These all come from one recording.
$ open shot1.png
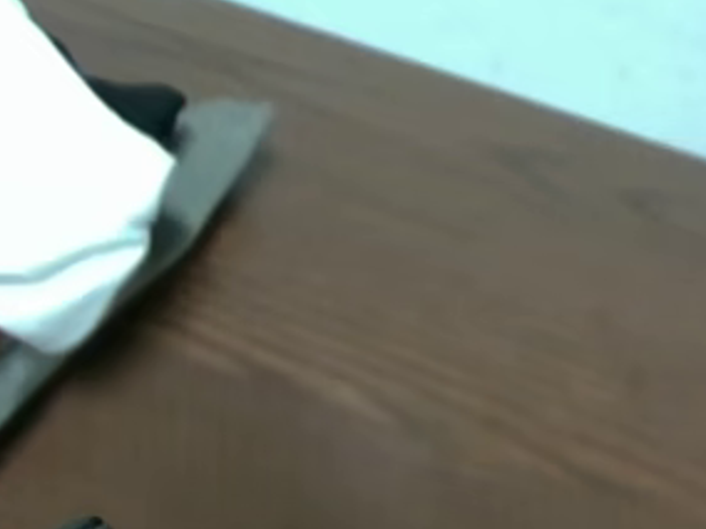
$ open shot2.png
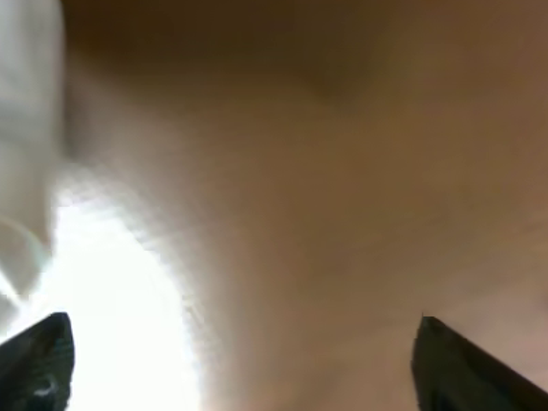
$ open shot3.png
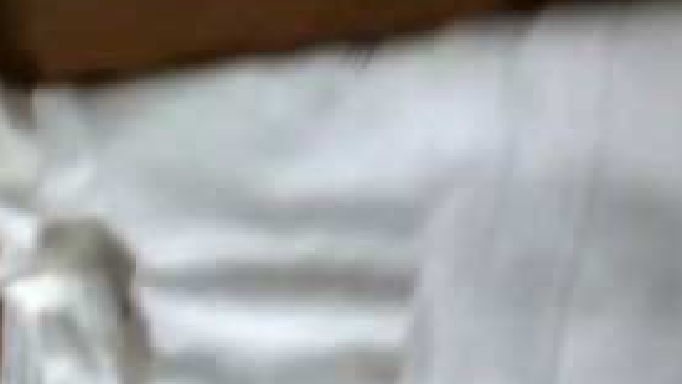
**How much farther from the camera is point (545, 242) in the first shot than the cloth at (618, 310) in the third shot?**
253 mm

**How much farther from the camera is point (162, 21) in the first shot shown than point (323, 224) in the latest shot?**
318 mm

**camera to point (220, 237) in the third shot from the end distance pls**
396 mm

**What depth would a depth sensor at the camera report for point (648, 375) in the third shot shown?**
185 mm

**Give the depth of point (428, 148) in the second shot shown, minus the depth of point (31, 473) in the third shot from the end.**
-103 mm

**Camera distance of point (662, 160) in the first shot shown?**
559 mm

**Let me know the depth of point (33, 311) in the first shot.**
250 mm

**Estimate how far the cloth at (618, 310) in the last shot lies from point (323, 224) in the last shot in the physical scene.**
102 mm

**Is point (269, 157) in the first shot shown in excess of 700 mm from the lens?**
no

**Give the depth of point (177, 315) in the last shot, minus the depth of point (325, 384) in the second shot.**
118 mm

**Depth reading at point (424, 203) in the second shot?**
186 mm

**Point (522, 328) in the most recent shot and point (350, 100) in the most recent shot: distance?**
88 mm

